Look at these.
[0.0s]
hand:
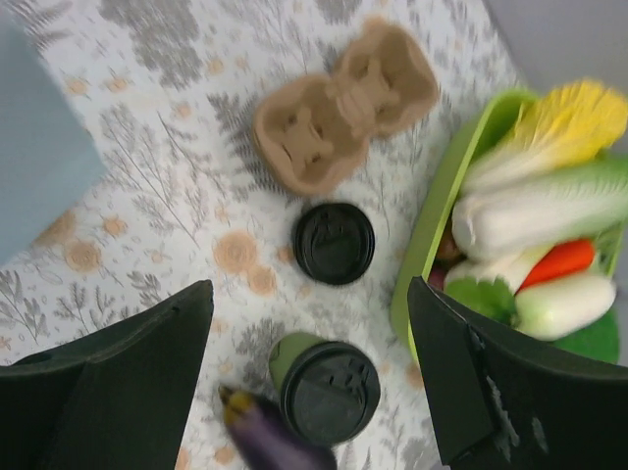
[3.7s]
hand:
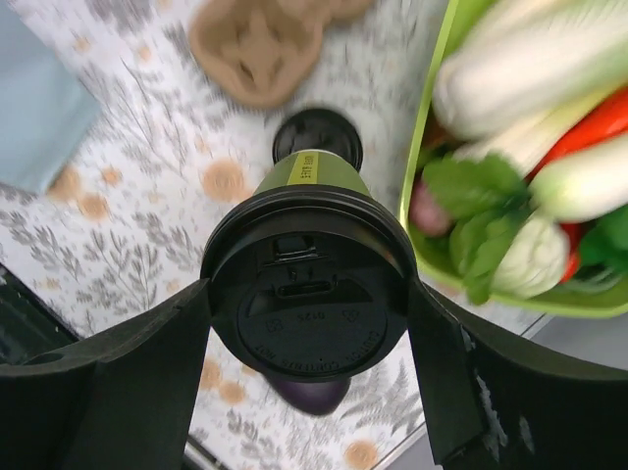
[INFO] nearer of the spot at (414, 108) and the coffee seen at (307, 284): the coffee seen at (307, 284)
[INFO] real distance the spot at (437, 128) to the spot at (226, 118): 22 cm
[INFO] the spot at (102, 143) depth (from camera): 40 cm
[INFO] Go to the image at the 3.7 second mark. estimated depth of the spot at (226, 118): 41 cm
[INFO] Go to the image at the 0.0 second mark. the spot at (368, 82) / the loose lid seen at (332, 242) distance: 19 cm
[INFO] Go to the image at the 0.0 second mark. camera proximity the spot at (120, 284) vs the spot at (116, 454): the spot at (116, 454)
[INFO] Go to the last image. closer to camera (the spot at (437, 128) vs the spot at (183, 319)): the spot at (183, 319)
